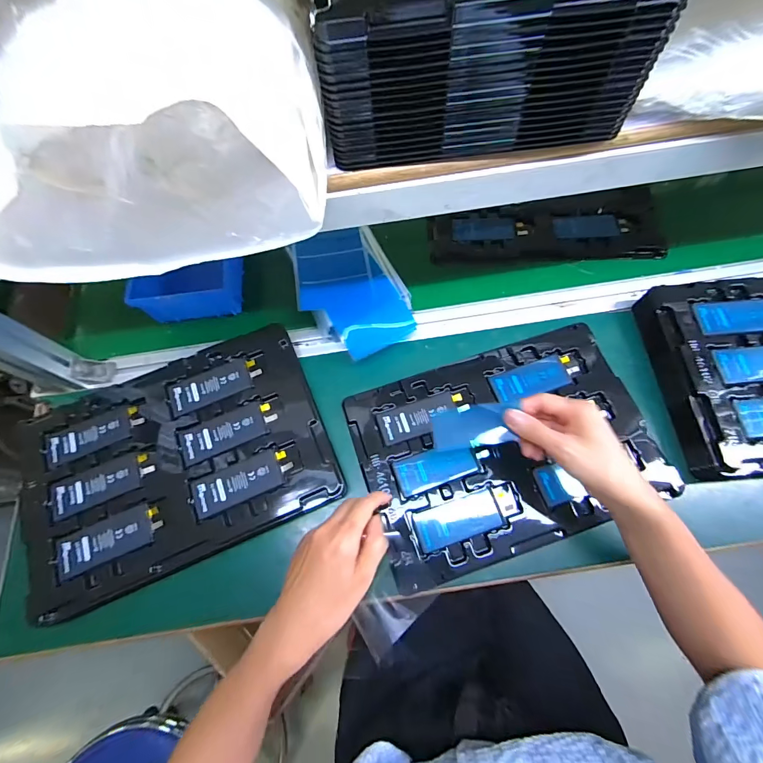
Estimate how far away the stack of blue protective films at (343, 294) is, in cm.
50.8
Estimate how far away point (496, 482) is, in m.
0.433
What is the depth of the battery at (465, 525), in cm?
42.6
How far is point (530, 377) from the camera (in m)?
0.479
